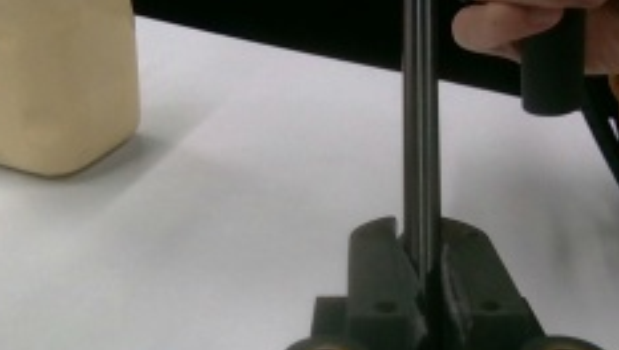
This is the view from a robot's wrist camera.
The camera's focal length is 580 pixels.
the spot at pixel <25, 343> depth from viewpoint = 21.9 centimetres
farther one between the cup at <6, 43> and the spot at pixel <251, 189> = The spot at pixel <251, 189>
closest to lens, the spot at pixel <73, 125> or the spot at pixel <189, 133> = The spot at pixel <73, 125>
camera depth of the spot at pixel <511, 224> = 32.8 centimetres
